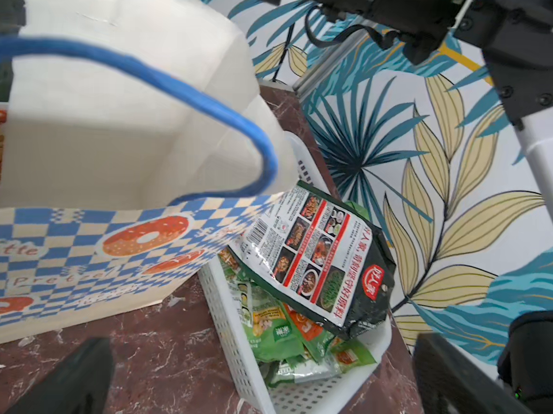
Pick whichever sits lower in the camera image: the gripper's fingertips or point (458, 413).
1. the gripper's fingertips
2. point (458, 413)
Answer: 2
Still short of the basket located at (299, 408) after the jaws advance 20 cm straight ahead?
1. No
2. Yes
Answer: 1
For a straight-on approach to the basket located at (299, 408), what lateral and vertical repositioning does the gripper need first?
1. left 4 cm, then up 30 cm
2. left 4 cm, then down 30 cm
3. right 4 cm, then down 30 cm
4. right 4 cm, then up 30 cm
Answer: 3
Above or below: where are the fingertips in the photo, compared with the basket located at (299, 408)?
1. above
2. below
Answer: 1
